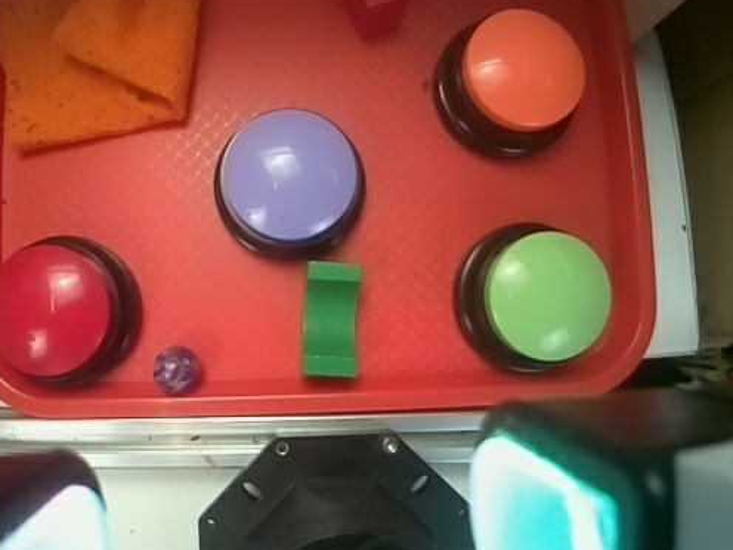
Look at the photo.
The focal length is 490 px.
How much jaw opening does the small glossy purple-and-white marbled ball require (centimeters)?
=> My estimate is 2.5 centimetres.
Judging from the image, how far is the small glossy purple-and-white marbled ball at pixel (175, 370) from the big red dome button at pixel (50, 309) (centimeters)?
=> They're about 7.1 centimetres apart.
